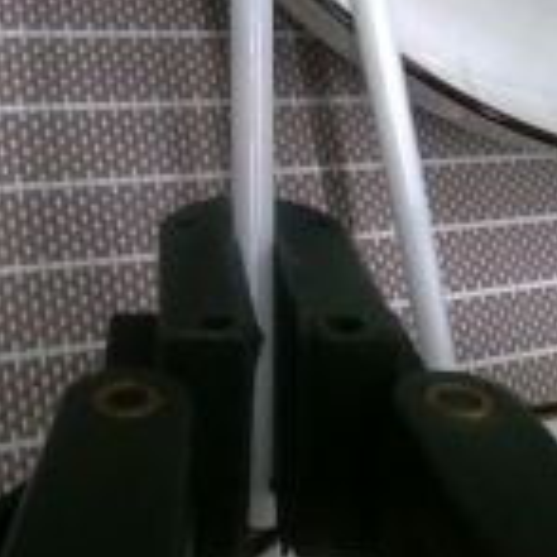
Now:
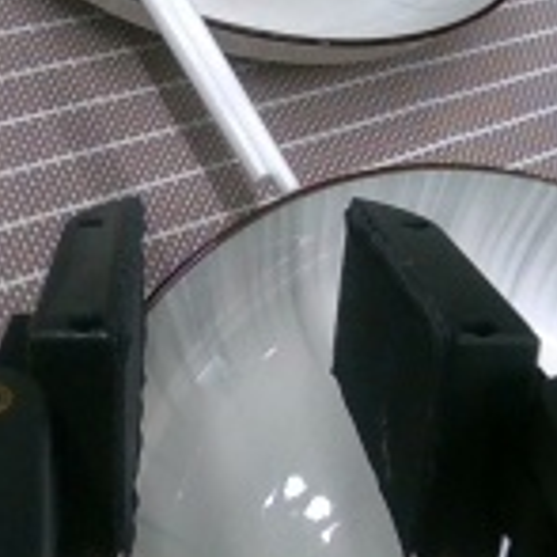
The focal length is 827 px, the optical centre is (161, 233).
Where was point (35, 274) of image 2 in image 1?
[85, 335]
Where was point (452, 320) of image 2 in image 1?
on the gripper
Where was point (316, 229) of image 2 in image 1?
hidden
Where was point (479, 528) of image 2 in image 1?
on the gripper
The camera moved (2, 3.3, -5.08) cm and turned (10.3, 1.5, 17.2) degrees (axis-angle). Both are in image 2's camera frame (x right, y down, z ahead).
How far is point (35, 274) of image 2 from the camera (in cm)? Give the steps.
Match in image 1: (85, 335)
Lens distortion: small
Corrected for the turn = (85, 335) rotated by (-10.3, -1.5, -17.2) degrees = (118, 512)
Disparity in y = 512 − 274 = 238 px
Pixels from centre = 512 − 233 = 279 px
Depth = (focal length × move down − pixels from centre × move ahead) ÷ disparity = (827 × 3.3 − 279 × (-5.08)) ÷ 238 = (2729.1 − (-1417.32)) ÷ 238 = 4146.42 ÷ 238 = 17.4 cm
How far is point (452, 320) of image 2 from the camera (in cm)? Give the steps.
Match in image 1: it moves with the camera, so can't triangulate
Depth by eye ≈ 7.6 cm
